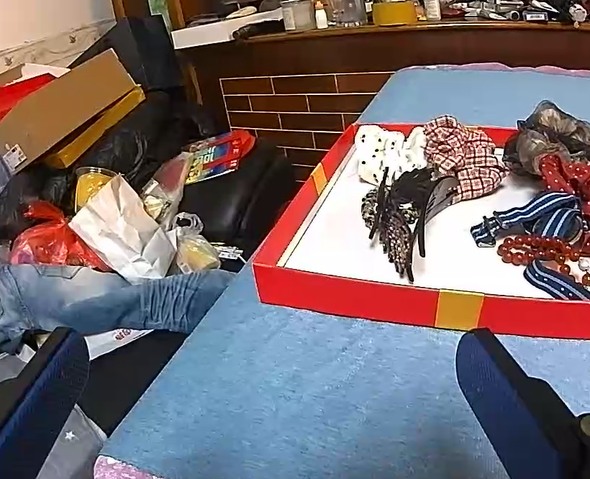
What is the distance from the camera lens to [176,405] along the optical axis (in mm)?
222

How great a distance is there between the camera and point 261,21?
107.3cm

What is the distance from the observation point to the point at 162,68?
4.074ft

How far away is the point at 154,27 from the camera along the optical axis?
4.044ft

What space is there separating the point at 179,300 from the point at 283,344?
0.590 metres

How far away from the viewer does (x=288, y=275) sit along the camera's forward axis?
0.866ft

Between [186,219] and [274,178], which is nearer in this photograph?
[186,219]

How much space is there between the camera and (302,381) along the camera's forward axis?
0.227 metres

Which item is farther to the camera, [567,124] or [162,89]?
[162,89]

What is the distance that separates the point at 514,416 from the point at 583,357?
0.558 feet

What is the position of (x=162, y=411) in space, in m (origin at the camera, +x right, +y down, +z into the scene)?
(-0.070, 0.094, 0.218)

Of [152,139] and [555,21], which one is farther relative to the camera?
[152,139]

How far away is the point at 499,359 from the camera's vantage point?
9.4cm

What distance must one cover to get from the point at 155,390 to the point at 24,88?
3.762 feet

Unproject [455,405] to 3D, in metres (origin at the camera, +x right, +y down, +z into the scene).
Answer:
(0.079, 0.082, 0.198)

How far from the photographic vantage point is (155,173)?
1.038 m

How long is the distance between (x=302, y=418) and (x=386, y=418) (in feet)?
0.134

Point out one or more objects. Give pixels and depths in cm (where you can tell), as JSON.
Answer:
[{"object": "red tray", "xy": [457, 307], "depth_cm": 22.9}, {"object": "red bead bracelet", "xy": [537, 244]}]
